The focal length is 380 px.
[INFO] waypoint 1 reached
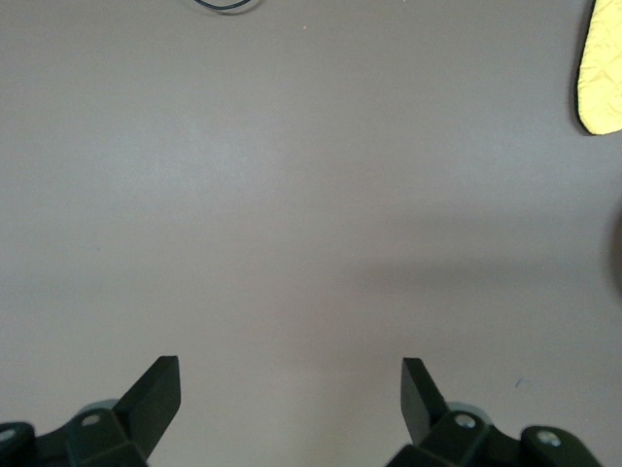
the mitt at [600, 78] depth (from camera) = 56.2 cm
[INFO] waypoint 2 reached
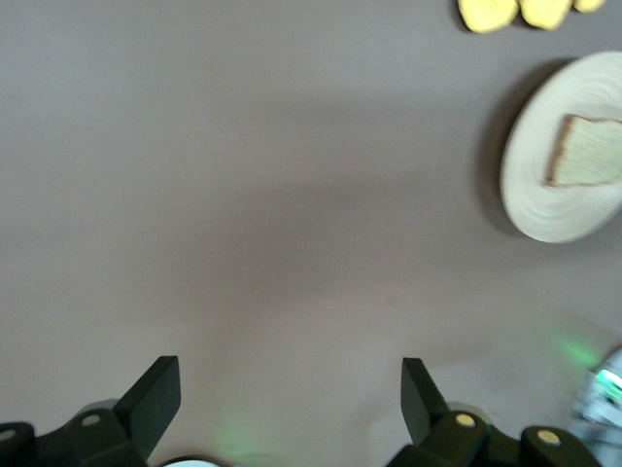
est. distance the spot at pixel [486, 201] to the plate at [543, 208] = 10.7 cm
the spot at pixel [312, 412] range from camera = 69.4 cm
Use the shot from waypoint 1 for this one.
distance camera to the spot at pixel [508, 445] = 10.1 cm
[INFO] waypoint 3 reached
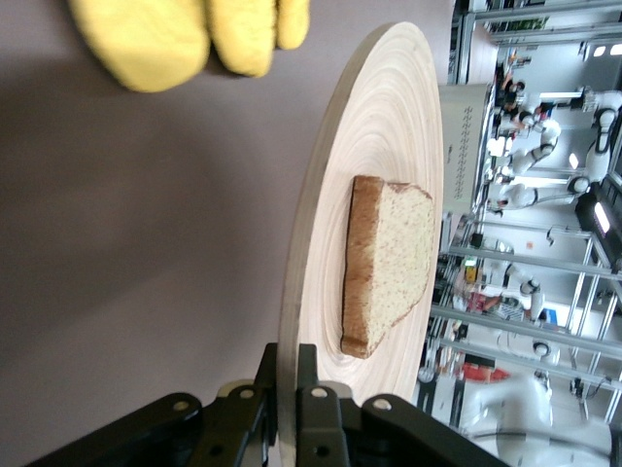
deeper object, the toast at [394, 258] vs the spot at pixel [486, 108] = The spot at pixel [486, 108]
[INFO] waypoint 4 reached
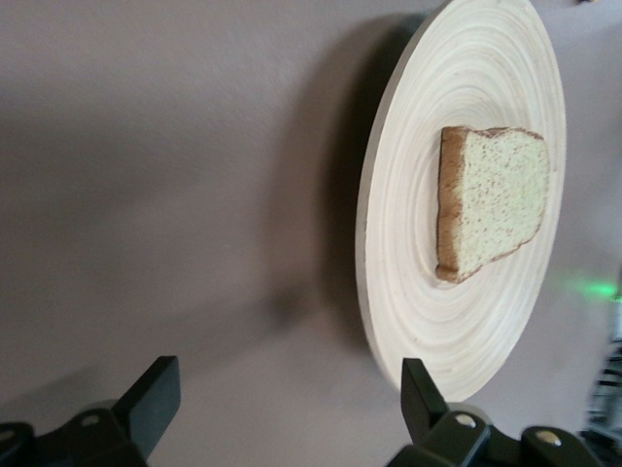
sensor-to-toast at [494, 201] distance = 29.6 cm
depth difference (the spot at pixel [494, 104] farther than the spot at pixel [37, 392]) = 16.6 cm
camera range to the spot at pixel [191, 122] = 16.3 cm
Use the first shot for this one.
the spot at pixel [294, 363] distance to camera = 64.8 cm
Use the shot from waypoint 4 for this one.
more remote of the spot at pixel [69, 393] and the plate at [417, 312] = The plate at [417, 312]
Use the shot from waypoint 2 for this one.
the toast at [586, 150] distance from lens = 61.1 cm
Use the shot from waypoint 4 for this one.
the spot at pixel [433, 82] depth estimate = 23.6 cm
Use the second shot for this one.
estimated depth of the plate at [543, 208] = 64.7 cm
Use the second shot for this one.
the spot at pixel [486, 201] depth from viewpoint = 63.4 cm
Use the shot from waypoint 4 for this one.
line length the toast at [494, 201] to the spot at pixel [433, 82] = 11.4 cm
